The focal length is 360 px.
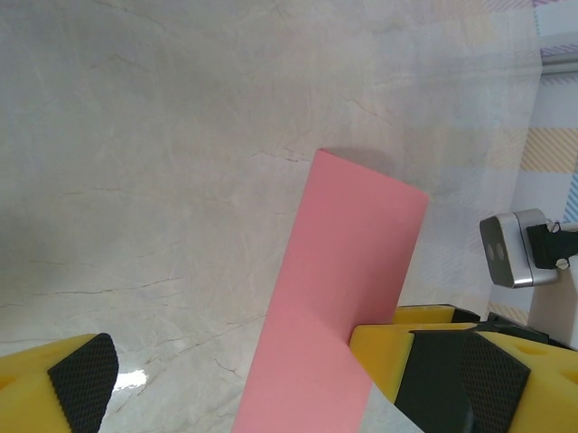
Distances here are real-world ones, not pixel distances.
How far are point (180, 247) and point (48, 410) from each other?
7.5 cm

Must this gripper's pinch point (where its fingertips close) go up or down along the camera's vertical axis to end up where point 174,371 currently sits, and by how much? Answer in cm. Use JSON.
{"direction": "down", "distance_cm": 2.8}

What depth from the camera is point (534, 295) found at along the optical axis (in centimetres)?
20.3

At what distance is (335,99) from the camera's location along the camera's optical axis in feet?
0.64

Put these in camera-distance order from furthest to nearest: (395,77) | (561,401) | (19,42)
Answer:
1. (395,77)
2. (19,42)
3. (561,401)

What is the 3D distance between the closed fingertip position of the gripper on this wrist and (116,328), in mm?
68

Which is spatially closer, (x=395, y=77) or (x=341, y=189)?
(x=341, y=189)

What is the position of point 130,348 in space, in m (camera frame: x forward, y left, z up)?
(0.130, 0.056, -0.048)

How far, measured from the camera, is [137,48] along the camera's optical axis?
0.11m

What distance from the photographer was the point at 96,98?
107 millimetres

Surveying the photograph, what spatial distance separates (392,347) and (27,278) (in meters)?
0.15

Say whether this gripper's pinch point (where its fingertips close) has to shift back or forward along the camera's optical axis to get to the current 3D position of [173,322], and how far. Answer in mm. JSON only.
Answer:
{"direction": "forward", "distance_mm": 49}

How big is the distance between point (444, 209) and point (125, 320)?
330 millimetres

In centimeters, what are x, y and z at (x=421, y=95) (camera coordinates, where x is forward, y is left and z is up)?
(27.8, -10.8, 9.7)

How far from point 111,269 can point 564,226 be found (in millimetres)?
213

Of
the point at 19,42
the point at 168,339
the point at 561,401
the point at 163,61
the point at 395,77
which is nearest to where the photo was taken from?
the point at 561,401

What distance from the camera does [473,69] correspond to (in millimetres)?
362

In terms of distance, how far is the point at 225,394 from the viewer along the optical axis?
0.17 metres

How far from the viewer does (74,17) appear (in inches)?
3.93

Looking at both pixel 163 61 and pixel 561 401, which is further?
pixel 163 61

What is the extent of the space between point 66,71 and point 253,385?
0.16 metres

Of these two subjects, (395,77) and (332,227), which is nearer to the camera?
(332,227)

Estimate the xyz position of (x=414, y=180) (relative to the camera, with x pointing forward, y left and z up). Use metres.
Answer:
(0.296, -0.110, 0.031)

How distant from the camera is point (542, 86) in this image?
67.9 centimetres

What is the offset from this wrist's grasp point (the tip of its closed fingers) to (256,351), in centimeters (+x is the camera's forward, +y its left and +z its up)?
(9.0, 1.5, -3.4)

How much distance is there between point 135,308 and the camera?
0.13 metres

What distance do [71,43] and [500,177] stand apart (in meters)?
0.59
